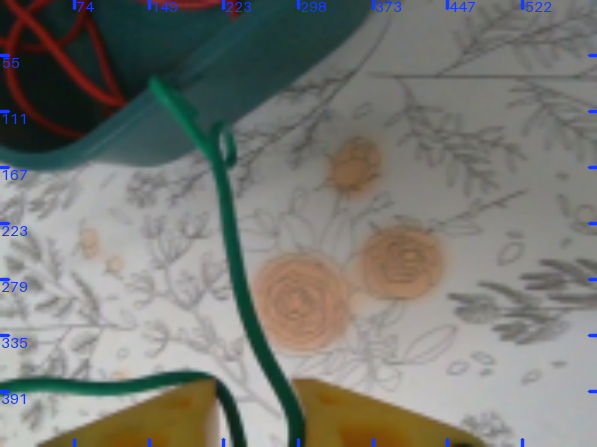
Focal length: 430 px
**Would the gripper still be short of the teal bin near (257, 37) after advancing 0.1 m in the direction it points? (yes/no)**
No

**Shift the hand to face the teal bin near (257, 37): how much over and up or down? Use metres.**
Right: 0.001 m / up: 0.072 m

